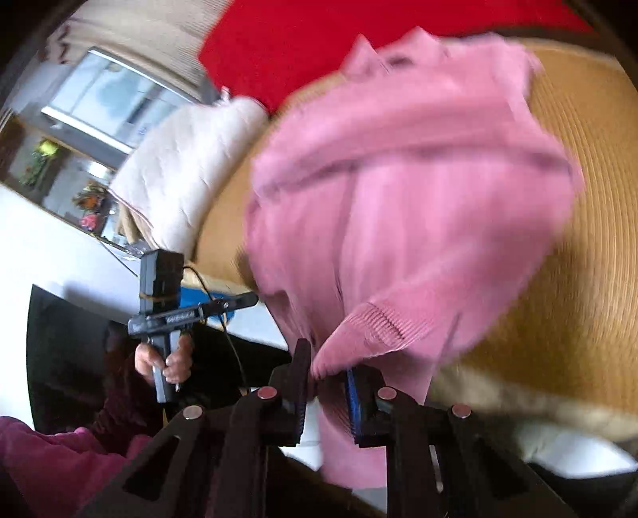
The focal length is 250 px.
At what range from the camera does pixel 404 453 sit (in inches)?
1.94

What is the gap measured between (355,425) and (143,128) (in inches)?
62.72

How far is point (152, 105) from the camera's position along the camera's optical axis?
0.88m

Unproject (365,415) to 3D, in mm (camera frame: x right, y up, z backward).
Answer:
(14, -43, -69)

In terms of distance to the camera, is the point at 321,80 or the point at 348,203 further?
the point at 321,80

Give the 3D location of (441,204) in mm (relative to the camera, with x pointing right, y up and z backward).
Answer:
(79, 50, -146)

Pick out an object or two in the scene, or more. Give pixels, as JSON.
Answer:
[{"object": "window", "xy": [111, 95]}, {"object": "white quilted blanket", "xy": [187, 167]}]

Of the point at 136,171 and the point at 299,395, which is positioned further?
the point at 136,171

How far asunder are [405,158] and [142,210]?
0.83 m

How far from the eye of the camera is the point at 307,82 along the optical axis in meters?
0.46

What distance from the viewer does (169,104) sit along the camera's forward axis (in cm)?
93.7

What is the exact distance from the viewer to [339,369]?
96 mm

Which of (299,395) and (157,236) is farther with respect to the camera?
(157,236)

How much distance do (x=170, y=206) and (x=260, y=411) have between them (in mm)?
682

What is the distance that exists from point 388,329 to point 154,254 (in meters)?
0.23

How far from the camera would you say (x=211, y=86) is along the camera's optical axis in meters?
0.84

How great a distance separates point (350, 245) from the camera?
0.18 meters

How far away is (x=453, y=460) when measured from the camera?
47 millimetres
